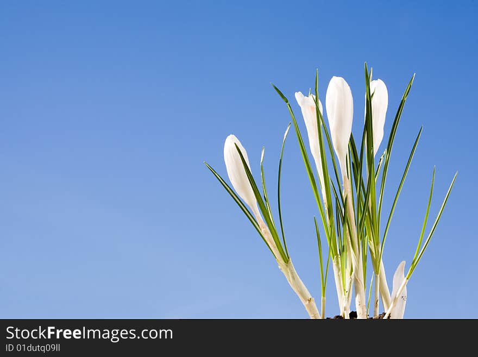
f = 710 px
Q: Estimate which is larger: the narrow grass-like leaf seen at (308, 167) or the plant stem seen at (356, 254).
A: It's the narrow grass-like leaf.
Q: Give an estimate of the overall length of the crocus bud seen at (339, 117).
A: My estimate is 0.047m.
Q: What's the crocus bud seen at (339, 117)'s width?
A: Approximately 0.012m.
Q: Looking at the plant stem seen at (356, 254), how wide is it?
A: Close to 0.004m.
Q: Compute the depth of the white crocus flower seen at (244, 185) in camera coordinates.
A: 0.358m or so.
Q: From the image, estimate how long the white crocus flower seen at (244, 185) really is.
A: Somewhere around 0.064m.
